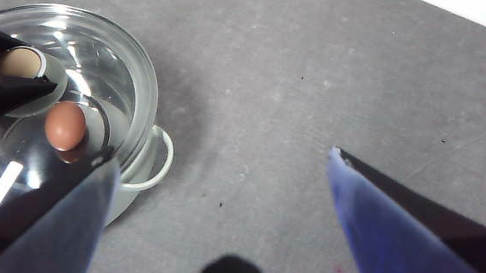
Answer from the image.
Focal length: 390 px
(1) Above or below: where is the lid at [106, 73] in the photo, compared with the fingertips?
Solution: The lid at [106, 73] appears above the fingertips in the photo.
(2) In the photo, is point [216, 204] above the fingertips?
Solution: No.
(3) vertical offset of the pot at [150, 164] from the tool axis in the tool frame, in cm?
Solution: The up/down move of the end effector in its own frame that lines it up with the pot at [150, 164] is 16.9 cm down.
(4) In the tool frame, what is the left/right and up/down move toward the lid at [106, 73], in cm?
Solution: The alignment correction needed for the lid at [106, 73] in the gripper's frame is 14.3 cm left and 9.2 cm down.
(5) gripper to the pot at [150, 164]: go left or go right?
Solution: That's left.
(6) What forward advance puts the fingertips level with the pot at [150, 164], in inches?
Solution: I'd say 9.9 in.
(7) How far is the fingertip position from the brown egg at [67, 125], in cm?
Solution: Distance is 34.4 cm.
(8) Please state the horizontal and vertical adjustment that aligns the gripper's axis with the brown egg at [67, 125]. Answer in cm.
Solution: It's 17.3 cm left and 12.9 cm down in the gripper's frame.
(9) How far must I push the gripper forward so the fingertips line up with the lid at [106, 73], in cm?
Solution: 33.2 cm or so.
